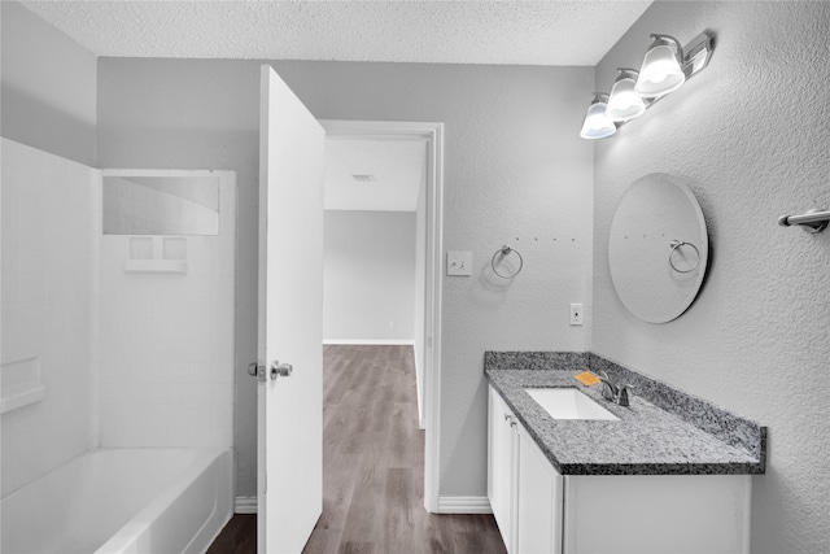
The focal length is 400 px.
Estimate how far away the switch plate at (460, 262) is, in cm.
206.2
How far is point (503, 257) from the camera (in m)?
2.068
